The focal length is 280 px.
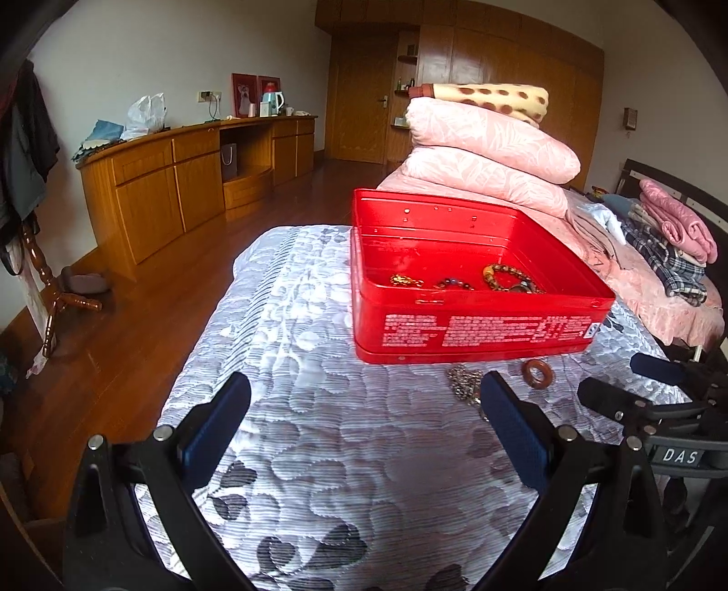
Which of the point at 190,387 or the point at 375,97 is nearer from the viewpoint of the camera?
the point at 190,387

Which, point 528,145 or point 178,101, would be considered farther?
point 178,101

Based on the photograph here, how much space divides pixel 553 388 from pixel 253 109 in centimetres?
239.9

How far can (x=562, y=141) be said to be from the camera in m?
2.361

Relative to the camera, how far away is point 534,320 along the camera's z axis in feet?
0.614

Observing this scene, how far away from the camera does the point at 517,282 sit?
1.020 ft

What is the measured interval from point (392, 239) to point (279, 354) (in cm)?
24.2

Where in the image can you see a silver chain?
[463, 384]

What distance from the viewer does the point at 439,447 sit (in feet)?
0.497

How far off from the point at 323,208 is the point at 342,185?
699mm

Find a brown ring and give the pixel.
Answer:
[538, 373]

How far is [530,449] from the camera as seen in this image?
0.064 metres

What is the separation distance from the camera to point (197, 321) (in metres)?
0.941

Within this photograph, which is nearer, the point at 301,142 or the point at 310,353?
the point at 310,353

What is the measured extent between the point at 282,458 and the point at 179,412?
0.263 ft

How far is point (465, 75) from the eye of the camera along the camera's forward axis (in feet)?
7.567

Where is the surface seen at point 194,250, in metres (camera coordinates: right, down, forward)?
(-0.968, -0.274, 1.358)

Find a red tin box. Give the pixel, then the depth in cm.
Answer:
[478,328], 18.7 cm

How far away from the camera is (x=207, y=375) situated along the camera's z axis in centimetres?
17.7

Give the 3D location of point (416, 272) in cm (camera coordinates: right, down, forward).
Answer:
(5.7, -2.9, 31.4)

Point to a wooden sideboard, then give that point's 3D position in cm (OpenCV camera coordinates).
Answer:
(181, 181), at (-100.4, -63.8, 118.6)
